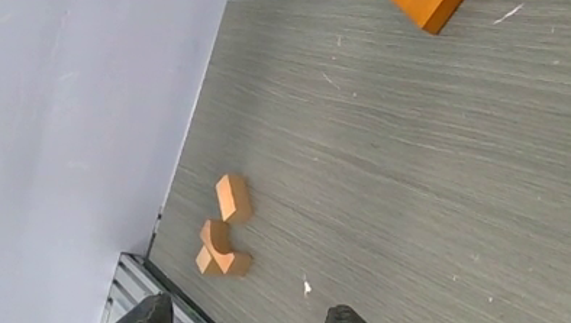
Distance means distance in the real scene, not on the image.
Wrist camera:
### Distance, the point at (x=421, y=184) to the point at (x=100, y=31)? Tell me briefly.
Roughly 50.0 cm in a straight line.

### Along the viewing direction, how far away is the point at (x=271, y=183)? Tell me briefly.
Roughly 67.8 cm.

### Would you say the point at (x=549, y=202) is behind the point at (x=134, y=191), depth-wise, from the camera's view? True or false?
False

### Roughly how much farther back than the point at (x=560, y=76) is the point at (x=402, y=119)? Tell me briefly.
That's about 10.4 cm.

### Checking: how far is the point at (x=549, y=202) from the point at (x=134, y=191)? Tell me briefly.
Straight line: 62.2 cm.

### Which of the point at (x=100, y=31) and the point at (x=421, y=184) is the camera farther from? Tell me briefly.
The point at (x=100, y=31) is the farther one.

